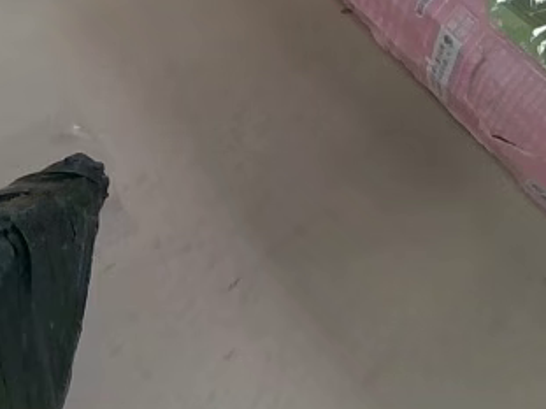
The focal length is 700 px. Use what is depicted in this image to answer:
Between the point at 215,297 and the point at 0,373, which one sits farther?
the point at 215,297

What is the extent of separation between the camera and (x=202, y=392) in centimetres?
20.3

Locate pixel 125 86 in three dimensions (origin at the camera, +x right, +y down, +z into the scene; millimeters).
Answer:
(-53, -42, 247)

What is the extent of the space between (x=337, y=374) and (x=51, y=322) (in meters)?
0.133

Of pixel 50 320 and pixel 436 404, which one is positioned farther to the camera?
pixel 436 404

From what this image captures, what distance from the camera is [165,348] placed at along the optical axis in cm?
20.8

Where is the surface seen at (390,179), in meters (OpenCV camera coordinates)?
(0.038, -0.008, 0.227)

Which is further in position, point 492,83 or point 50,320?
point 492,83

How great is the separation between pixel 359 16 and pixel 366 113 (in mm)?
38

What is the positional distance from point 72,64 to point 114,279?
0.086m

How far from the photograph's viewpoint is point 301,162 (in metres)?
0.231

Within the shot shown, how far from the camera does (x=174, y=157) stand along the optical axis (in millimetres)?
235

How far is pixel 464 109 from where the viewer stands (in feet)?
0.718

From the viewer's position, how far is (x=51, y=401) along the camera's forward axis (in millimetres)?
86

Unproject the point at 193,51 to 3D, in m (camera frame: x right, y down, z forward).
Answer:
(-0.029, -0.056, 0.252)

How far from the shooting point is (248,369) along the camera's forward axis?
0.204m

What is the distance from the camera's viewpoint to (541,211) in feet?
0.718

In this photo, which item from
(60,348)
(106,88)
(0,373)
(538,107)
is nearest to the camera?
(0,373)

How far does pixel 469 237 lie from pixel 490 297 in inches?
0.76

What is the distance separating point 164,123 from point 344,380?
10.4 centimetres

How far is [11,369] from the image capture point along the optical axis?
0.227 ft

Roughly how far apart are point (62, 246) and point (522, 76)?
14.8 centimetres

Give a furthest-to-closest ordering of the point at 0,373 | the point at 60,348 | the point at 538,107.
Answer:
the point at 538,107 → the point at 60,348 → the point at 0,373
